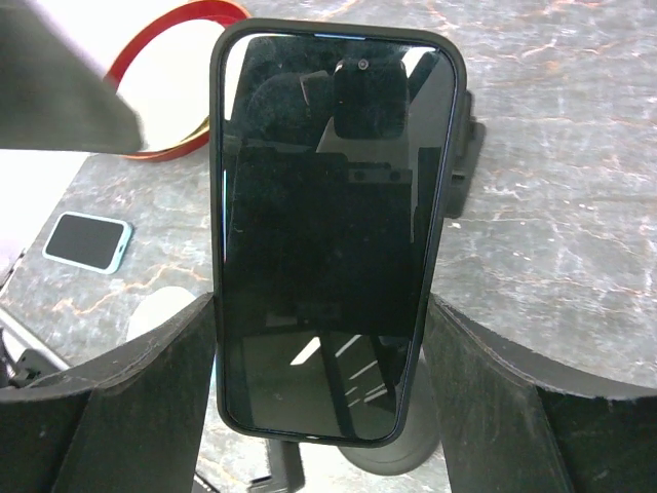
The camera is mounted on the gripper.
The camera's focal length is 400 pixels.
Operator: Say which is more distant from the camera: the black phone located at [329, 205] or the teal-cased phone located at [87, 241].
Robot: The teal-cased phone.
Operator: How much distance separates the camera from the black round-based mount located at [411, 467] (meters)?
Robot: 0.356 meters.
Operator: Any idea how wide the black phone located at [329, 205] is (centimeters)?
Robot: 7.4 centimeters.
